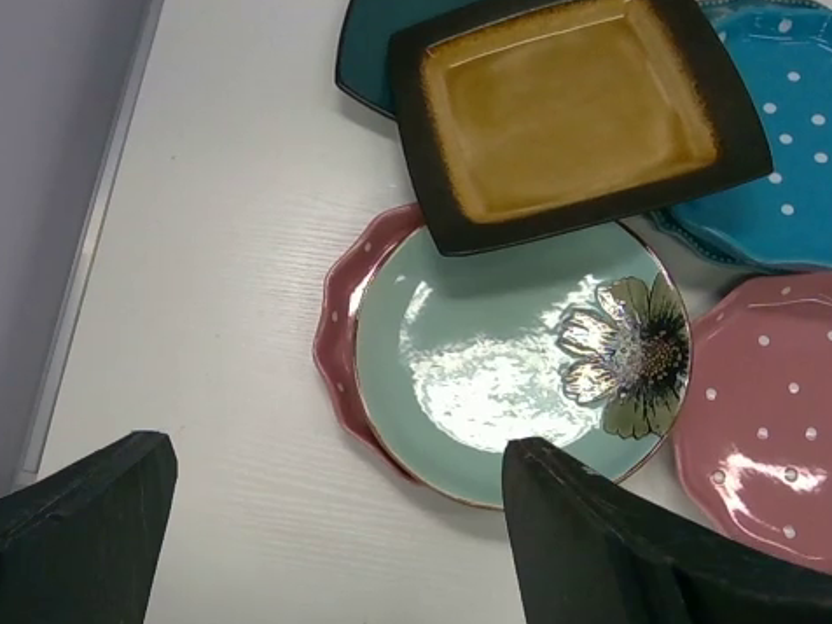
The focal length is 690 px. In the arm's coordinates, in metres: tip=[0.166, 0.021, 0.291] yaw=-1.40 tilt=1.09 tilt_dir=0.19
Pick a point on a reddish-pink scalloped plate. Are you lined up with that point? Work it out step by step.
Reddish-pink scalloped plate: at (334, 345)
Where the gripper would land, going straight down: (373, 493)
Offset right in the picture ≈ -0.023 m
Offset up in the picture ≈ 0.089 m
Picture right, in the arm's axes = (cos(yaw), sin(yaw)) = (cos(-1.40), sin(-1.40)) = (0.170, -0.985)
Picture up, in the arm's axes = (-sin(yaw), cos(yaw)) = (0.985, 0.170)
Move = offset right × picture right + offset up × picture up = -0.023 × (0.170, -0.985) + 0.089 × (0.985, 0.170) = (0.084, 0.038) m
Goal = tip + move = (0.166, 0.021) + (0.084, 0.038) = (0.250, 0.059) m
Distance to move = √(0.084² + 0.038²) = 0.092 m
Lined up (within 0.02 m)? 0.092 ≥ 0.02, so no
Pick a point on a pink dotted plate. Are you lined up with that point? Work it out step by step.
Pink dotted plate: at (799, 436)
Where the gripper would land, going straight down: (373, 493)
Offset right in the picture ≈ 0.261 m
Offset up in the picture ≈ 0.033 m
Picture right, in the arm's axes = (cos(yaw), sin(yaw)) = (cos(-1.40), sin(-1.40)) = (0.170, -0.985)
Picture up, in the arm's axes = (-sin(yaw), cos(yaw)) = (0.985, 0.170)
Move = offset right × picture right + offset up × picture up = 0.261 × (0.170, -0.985) + 0.033 × (0.985, 0.170) = (0.077, -0.251) m
Goal = tip + move = (0.166, 0.021) + (0.077, -0.251) = (0.243, -0.230) m
Distance to move = √(0.077² + (-0.251)²) = 0.263 m
Lined up (within 0.02 m)? 0.263 ≥ 0.02, so no
